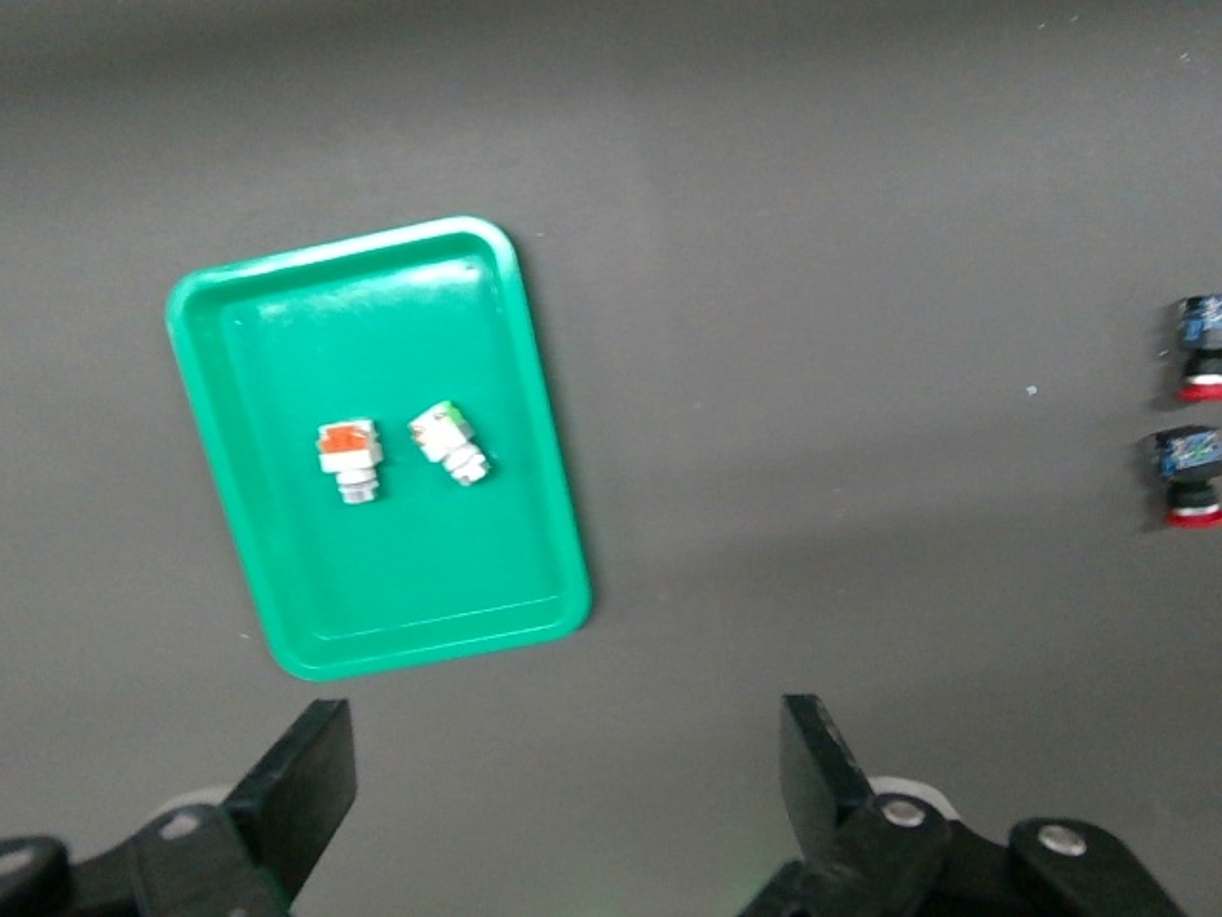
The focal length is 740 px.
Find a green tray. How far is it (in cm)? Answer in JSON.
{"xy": [379, 325], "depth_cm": 57.1}
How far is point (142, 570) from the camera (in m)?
0.616
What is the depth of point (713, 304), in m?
0.566
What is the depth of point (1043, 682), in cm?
62.8
